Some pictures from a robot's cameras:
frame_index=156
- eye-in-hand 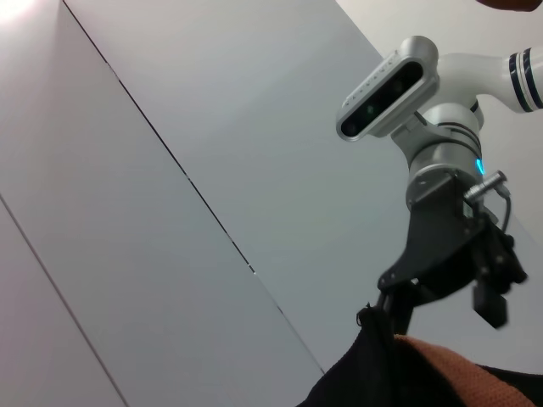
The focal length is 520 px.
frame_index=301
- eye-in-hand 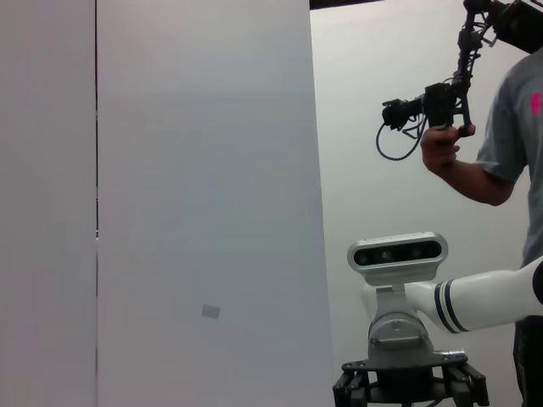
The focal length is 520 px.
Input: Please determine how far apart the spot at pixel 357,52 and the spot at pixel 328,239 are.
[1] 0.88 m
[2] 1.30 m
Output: [1]
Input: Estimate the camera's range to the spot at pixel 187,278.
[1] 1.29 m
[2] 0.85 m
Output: [2]
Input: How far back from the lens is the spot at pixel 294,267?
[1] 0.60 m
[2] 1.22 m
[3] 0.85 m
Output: [3]
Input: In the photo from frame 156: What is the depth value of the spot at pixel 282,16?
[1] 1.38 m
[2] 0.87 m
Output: [2]
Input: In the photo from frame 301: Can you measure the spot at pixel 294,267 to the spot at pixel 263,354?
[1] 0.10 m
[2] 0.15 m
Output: [2]
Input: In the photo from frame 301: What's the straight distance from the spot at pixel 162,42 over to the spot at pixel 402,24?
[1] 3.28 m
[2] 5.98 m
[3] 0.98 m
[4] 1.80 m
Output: [4]
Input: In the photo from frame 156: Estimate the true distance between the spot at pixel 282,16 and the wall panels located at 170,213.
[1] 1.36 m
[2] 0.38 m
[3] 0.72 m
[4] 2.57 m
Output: [2]
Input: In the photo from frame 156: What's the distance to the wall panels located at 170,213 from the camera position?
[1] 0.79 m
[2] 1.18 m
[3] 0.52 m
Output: [1]
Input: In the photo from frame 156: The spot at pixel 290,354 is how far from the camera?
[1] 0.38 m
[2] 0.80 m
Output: [2]
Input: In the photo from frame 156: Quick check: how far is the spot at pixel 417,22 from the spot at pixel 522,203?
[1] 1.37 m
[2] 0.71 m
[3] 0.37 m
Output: [2]
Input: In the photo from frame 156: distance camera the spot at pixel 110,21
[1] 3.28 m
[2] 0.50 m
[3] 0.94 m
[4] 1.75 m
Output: [3]
